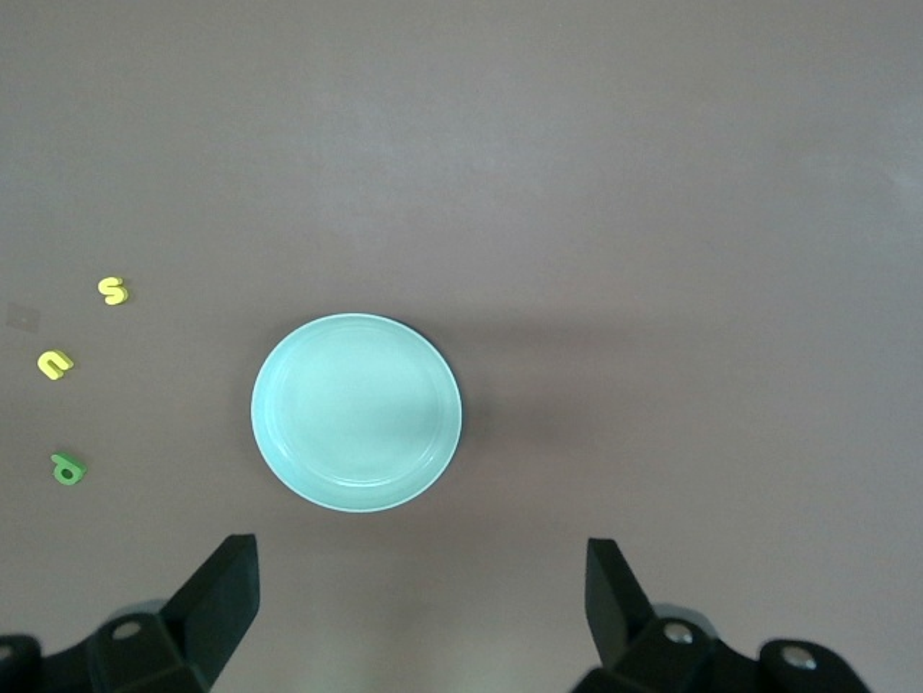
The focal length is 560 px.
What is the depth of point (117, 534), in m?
0.573
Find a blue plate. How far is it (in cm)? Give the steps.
Pixel: (356, 400)
Edge pixels: (251, 412), (460, 412)
Size in pixels = 460 - 251 = 209 px
Actual size ~ 19.8 cm
Distance from the camera = focal length * actual size / size in pixels = 560 * 19.8 / 209 = 53.1 cm
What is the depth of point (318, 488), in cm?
55.2
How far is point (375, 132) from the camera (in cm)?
50.3
